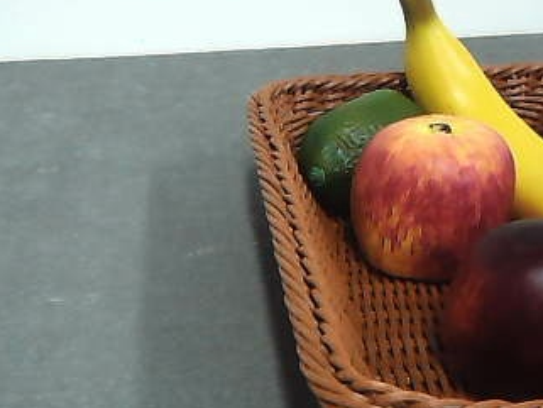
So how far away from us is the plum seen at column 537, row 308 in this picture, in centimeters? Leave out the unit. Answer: 26.1
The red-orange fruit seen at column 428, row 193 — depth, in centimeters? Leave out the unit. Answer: 32.8
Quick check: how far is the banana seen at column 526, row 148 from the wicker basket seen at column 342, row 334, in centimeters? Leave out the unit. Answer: 17.6
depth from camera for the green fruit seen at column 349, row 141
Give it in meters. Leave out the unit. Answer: 0.391
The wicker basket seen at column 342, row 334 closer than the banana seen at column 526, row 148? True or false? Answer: true
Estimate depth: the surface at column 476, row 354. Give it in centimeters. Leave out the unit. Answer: 27.9
